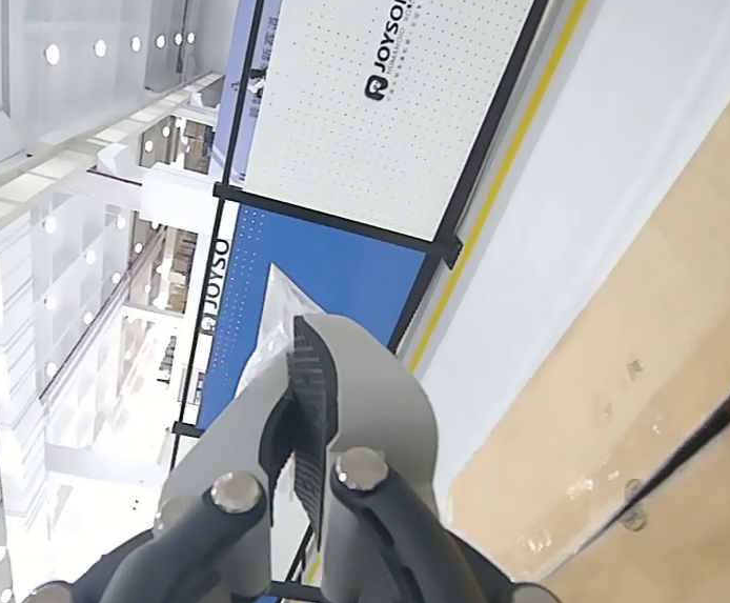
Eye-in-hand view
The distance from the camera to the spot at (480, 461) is 34.0 centimeters.
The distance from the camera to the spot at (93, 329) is 612.2 centimeters.
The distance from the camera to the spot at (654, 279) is 23.5 centimeters.
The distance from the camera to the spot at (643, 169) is 143.5 centimeters.
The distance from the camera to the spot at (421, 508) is 7.8 centimeters.
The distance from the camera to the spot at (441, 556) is 7.1 centimeters.
